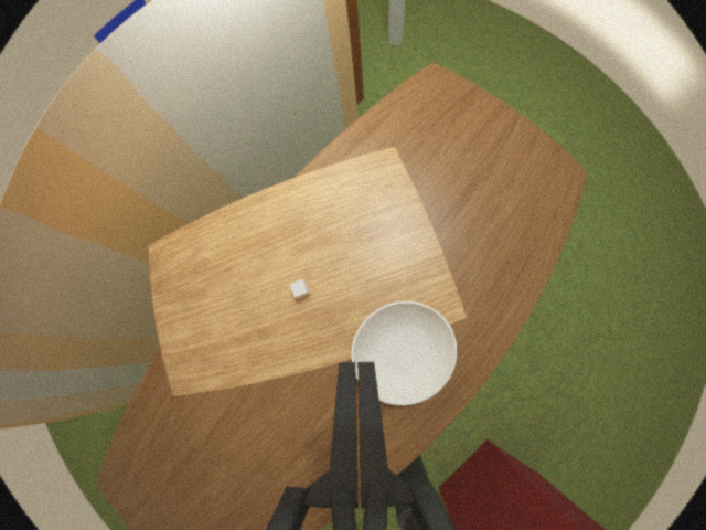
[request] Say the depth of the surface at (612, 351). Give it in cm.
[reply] 99.1
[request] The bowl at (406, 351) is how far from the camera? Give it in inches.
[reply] 16.2
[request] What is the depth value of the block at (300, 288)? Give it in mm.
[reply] 425
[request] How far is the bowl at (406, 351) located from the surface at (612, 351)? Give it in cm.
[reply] 178.6
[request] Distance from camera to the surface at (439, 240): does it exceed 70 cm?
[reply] no
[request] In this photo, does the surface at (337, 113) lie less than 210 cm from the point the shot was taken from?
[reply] yes
